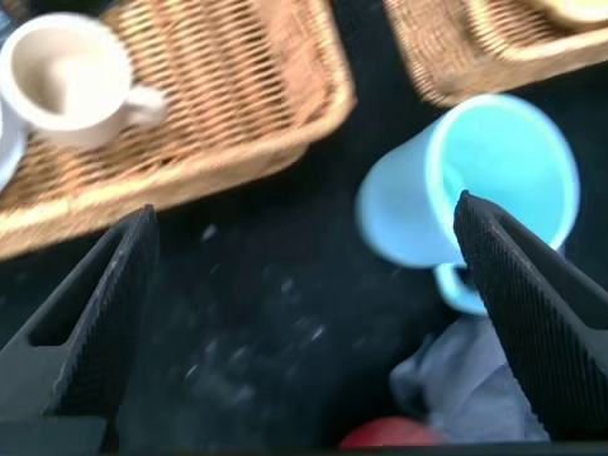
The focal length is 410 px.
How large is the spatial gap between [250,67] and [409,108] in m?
0.114

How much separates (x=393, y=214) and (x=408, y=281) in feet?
0.232

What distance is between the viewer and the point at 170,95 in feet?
0.789

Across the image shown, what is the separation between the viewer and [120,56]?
193 millimetres

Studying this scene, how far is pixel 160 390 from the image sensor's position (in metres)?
0.217

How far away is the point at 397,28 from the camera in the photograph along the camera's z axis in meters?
0.293

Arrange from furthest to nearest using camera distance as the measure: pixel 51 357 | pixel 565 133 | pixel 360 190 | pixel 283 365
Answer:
pixel 565 133 → pixel 360 190 → pixel 283 365 → pixel 51 357

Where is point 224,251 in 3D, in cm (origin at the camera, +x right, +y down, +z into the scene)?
(-4.7, 1.4, 24.0)

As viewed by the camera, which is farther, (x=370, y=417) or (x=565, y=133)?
(x=565, y=133)

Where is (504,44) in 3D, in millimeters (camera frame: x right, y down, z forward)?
(113, -103, 238)

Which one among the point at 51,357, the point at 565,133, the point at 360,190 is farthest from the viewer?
the point at 565,133

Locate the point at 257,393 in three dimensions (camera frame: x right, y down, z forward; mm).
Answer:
(-27, 95, 234)

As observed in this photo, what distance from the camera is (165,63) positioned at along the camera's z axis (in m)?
0.239

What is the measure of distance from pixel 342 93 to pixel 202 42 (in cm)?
10.5

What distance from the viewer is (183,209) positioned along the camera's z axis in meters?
0.236

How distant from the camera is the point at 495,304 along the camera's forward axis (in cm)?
10.2

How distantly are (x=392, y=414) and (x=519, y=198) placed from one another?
0.148 meters

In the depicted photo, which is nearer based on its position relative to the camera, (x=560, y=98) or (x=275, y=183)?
(x=275, y=183)

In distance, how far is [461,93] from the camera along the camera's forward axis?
0.293 m

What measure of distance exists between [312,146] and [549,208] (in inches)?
5.29

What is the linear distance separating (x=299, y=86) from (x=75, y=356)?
0.201 m

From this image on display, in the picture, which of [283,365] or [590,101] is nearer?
[283,365]

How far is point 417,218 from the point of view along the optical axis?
199 millimetres
